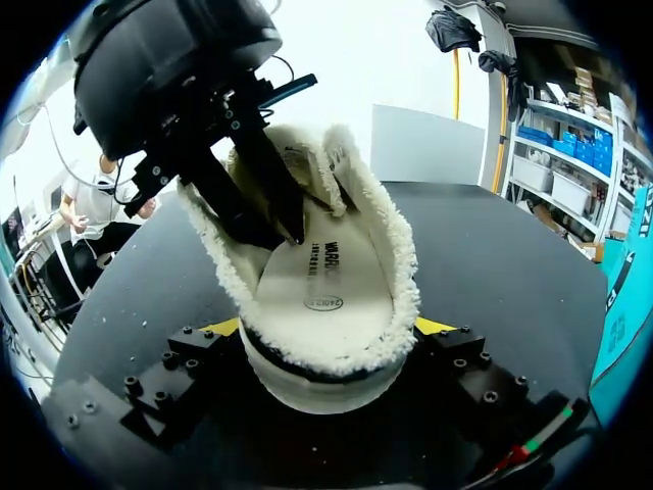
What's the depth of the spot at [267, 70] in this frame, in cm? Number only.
103.0
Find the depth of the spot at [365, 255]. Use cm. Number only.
12.4
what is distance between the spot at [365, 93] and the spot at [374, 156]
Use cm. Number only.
128.3
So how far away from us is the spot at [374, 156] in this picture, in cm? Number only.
34.6
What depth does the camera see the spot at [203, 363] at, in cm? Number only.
5.5
